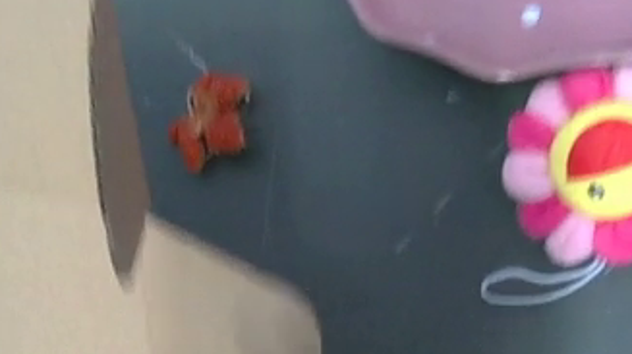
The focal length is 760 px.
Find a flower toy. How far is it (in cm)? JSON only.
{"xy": [615, 155], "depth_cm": 25.5}
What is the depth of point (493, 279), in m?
0.284
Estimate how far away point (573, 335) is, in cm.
27.4
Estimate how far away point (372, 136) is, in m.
0.311
